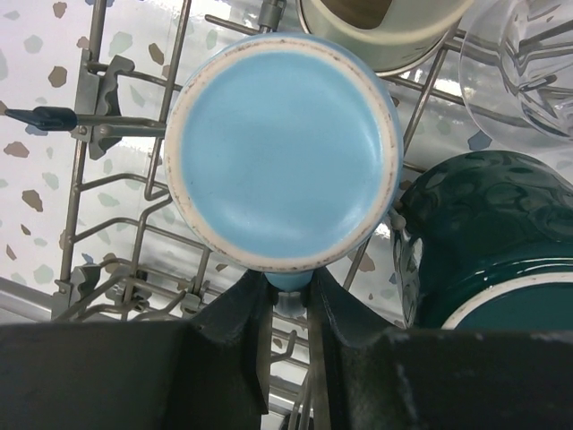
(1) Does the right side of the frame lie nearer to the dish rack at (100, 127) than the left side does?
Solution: no
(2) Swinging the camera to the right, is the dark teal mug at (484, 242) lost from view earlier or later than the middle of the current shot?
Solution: later
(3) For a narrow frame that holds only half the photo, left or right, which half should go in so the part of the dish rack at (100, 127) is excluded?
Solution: right
